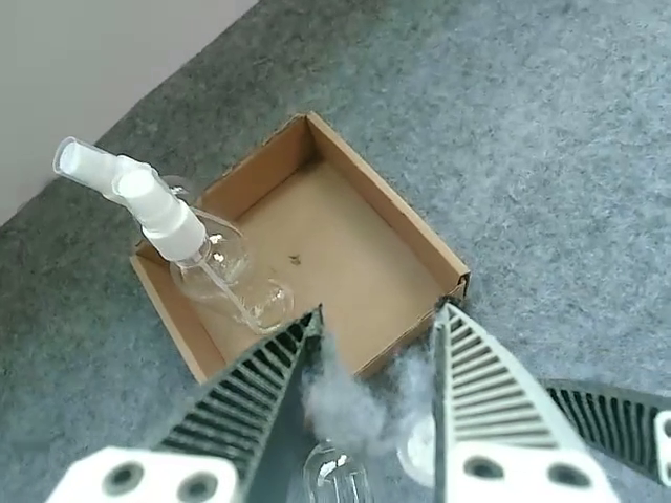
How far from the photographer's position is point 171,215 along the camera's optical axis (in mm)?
197

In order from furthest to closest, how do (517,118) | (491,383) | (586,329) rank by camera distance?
(517,118)
(586,329)
(491,383)

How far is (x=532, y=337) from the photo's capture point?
0.266 meters

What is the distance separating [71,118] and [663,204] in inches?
16.81

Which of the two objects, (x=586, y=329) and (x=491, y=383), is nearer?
(x=491, y=383)

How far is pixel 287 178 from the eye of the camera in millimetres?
344

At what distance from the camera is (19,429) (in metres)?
0.327

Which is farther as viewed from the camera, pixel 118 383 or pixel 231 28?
pixel 231 28

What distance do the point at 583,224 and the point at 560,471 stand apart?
24.1 cm

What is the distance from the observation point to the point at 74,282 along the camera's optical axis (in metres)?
0.361

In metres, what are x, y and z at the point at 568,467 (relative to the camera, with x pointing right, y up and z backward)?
(0.036, -0.034, -0.074)

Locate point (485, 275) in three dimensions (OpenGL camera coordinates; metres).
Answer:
(0.091, -0.015, -0.285)

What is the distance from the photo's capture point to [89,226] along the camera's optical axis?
37.7 cm

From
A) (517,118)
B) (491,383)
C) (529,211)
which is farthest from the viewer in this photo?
(517,118)

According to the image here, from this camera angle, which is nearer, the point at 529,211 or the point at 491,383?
the point at 491,383

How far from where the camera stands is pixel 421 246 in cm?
27.5

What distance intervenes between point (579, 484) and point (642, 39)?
34.5 cm

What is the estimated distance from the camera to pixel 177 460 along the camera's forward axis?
77 millimetres

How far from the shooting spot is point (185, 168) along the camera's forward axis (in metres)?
0.376

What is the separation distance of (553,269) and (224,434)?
241mm

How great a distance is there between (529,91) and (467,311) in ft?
0.524

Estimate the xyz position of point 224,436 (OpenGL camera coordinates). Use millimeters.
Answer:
(-20, -34, -88)

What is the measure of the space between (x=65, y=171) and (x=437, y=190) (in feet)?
0.700
